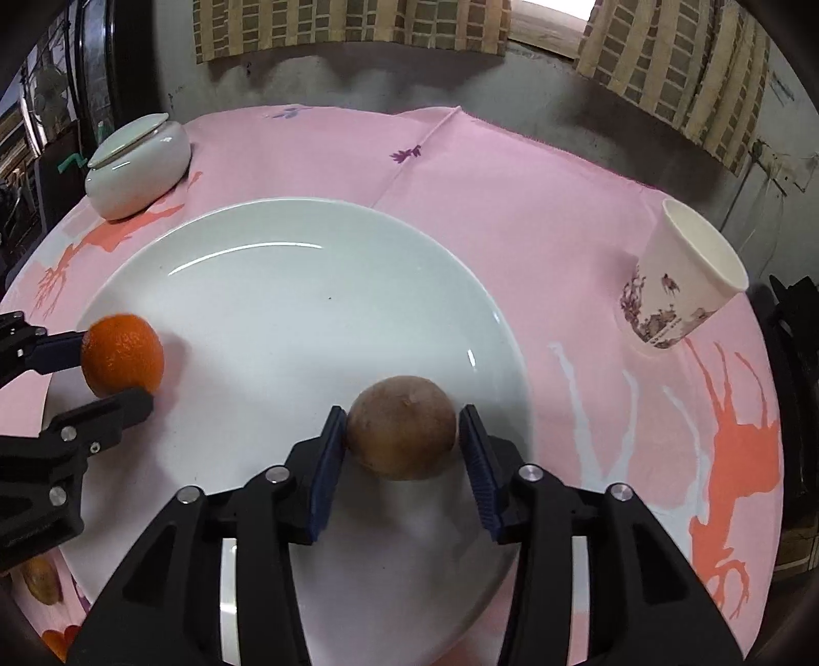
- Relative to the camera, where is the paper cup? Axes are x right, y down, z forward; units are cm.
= [14.2, -2.3, 12.7]
